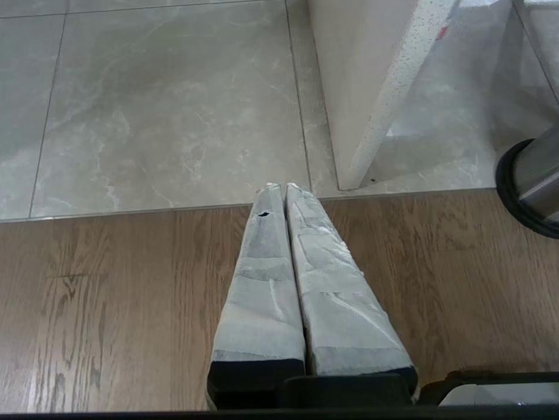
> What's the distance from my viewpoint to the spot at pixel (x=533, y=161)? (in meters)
0.767 meters.
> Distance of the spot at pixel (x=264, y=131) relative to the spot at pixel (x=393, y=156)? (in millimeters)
294 millimeters.
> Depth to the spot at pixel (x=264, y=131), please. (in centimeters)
87.5 centimeters.
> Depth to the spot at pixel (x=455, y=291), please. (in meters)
0.750 meters.
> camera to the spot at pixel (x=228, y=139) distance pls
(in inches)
33.9 inches.
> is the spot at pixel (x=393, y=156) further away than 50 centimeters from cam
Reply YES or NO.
YES.
